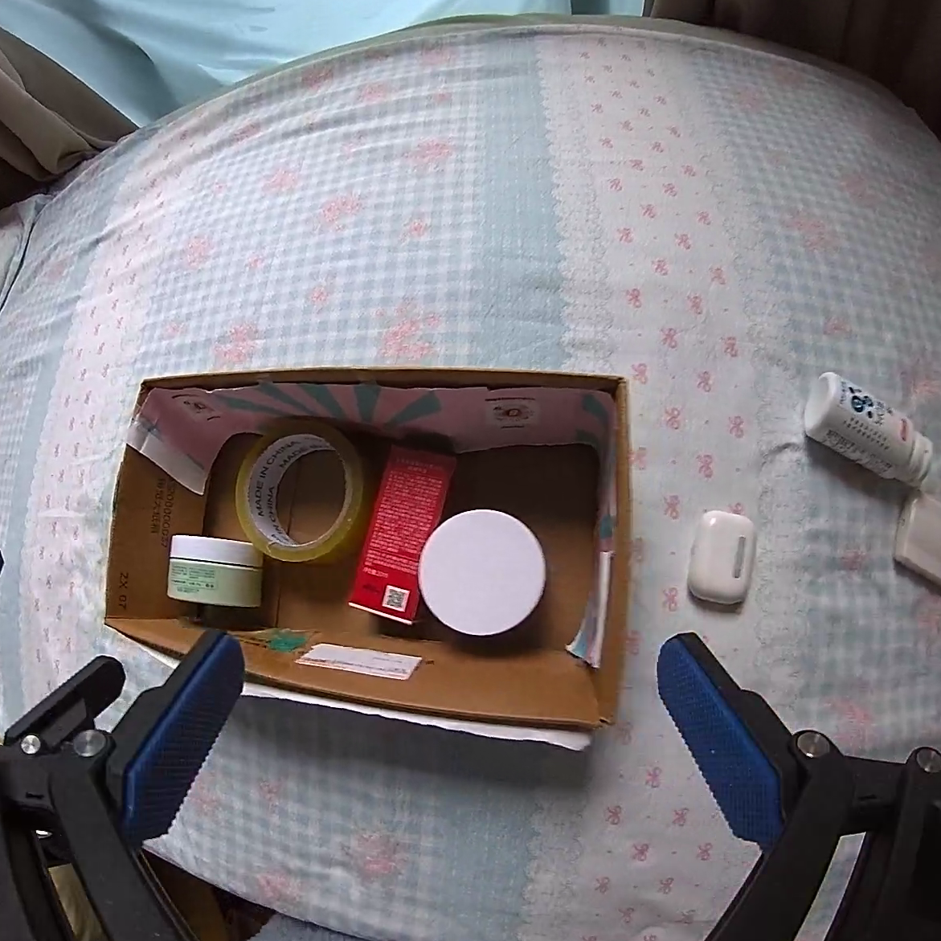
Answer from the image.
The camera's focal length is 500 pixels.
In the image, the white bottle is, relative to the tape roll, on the right.
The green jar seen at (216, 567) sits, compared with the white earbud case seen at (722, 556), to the left in the photo.
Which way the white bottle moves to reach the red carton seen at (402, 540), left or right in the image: left.
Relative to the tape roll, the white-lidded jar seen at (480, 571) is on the right in the image.
